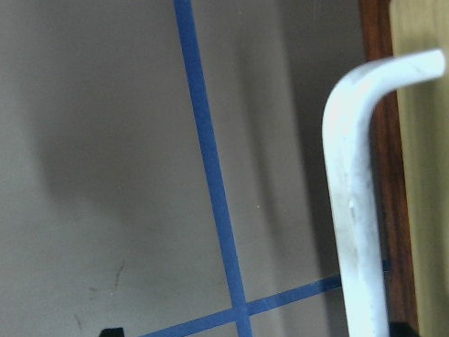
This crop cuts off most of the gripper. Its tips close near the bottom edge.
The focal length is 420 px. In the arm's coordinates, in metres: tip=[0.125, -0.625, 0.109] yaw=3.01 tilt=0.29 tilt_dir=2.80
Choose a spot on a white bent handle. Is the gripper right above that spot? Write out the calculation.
White bent handle: pixel (360, 89)
Going straight down, the gripper lands at: (189, 245)
Offset right in the image ≈ 0.029 m
Offset up in the image ≈ 0.090 m
Image right, in the arm's axes = (cos(yaw), sin(yaw)) = (cos(3.01), sin(3.01)) = (-0.991, 0.131)
Image up, in the arm's axes = (-sin(yaw), cos(yaw)) = (-0.131, -0.991)
Move = offset right × image right + offset up × image up = 0.029 × (-0.991, 0.131) + 0.090 × (-0.131, -0.991) = (-0.041, -0.085) m
Goal = tip + move = (0.125, -0.625) + (-0.041, -0.085) = (0.084, -0.710) m
Distance to move = √((-0.041)² + (-0.085)²) = 0.094 m
Lined up (within 0.02 m)? 0.094 ≥ 0.02, so no
